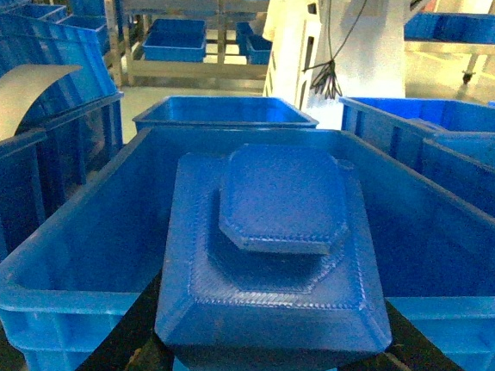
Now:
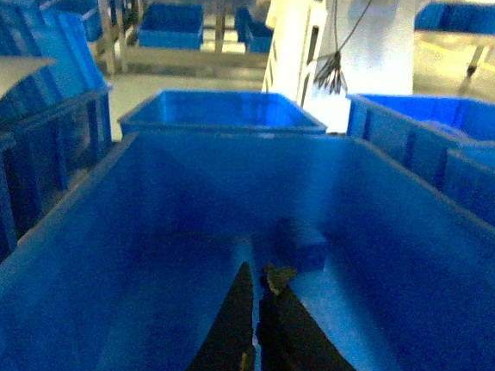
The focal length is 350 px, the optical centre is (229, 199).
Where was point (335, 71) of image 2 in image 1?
[330, 78]
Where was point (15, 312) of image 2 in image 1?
[73, 237]
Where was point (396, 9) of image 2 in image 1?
[385, 20]
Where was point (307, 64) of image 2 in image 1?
[304, 72]
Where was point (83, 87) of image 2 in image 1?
[99, 93]
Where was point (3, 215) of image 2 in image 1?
[36, 199]
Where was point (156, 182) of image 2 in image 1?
[167, 171]
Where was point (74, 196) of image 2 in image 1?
[106, 168]
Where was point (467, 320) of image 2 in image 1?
[425, 263]
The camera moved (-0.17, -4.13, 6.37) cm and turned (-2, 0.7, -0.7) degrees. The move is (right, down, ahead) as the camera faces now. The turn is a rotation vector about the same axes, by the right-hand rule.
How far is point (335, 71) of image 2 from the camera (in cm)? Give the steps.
Same point in image 1: (330, 78)
Lens distortion: small
Corrected for the turn = (330, 78) rotated by (2, -0.7, 0.7) degrees = (328, 66)
Disparity in x = 328 - 335 = -7 px, too small to triangulate
Estimated depth ~ 108.9 cm
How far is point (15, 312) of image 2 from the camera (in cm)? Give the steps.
Same point in image 1: (73, 237)
Lens distortion: small
Corrected for the turn = (73, 237) rotated by (2, -0.7, 0.7) degrees = (68, 223)
Disparity in y = 223 - 312 = -89 px
Pixels from centre = 223 - 199 = 24 px
Depth = (focal length * move down - pixels from centre * move ahead) / disparity = (350 * (-4.13) - 24 * 6.37) / (-89) = (-1445.5 - 152.88) / (-89) = -1598.38 / (-89) = 18.0 cm
